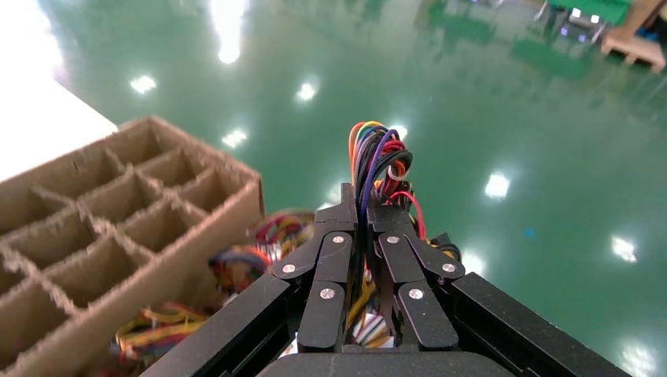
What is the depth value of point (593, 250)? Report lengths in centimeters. 104.0
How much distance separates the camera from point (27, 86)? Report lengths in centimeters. 102.5
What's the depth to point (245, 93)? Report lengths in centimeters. 124.6
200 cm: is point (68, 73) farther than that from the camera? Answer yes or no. No
